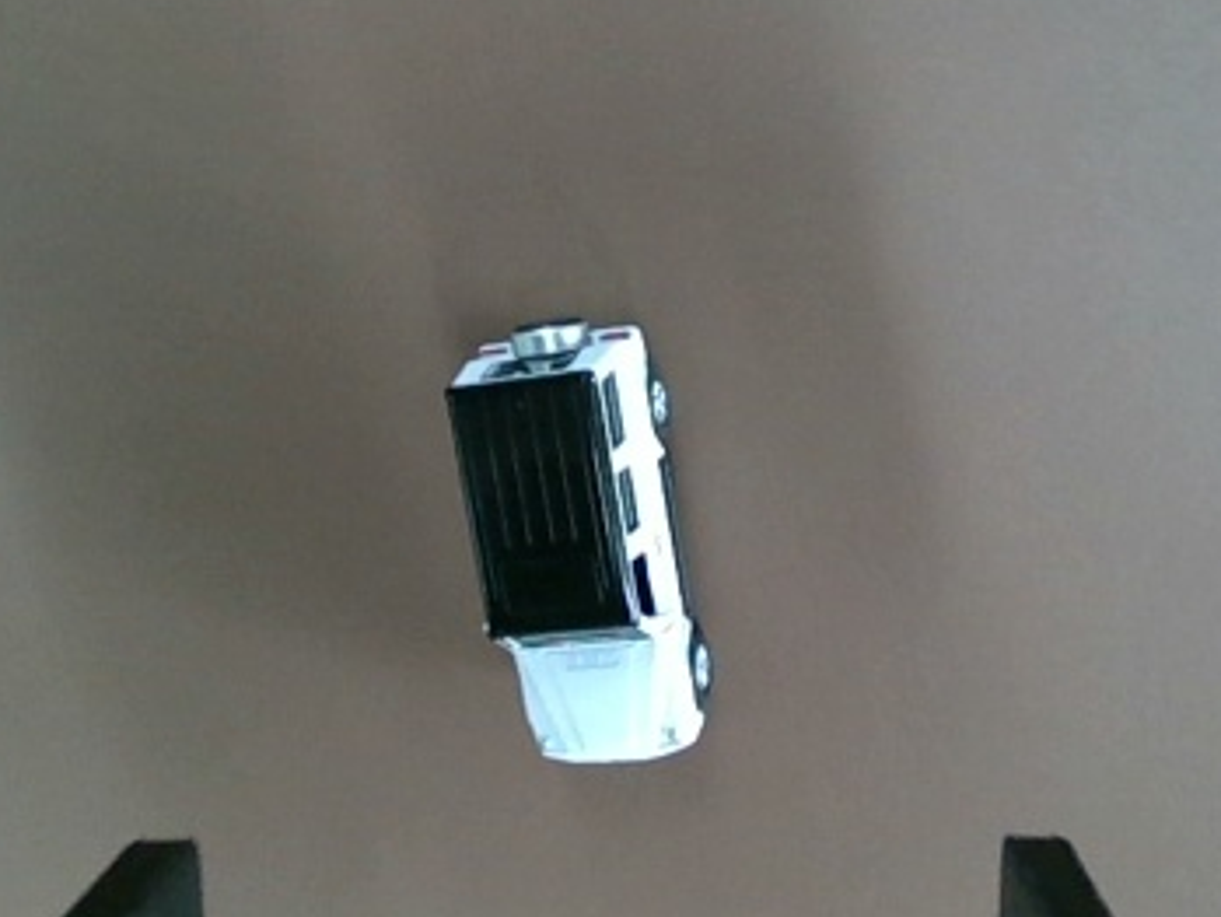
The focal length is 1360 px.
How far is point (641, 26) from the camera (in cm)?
38.3
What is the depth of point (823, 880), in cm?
41.3
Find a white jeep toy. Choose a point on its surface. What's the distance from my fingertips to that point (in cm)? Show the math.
Where the fingertips would meet: at (604, 864), depth ≈ 16.4 cm
White jeep toy: at (558, 407), depth ≈ 35.4 cm
Forward = object depth − fingertip depth = 35.4 − 16.4 = 19.0 cm
Right of the fingertips ≈ -2.4 cm
Down from the fingertips ≈ -4.8 cm
Distance = √(forward² + right² + down²) = √(19.0² + (-2.4)² + (-4.8)²) = 19.7 cm
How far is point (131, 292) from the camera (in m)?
0.427
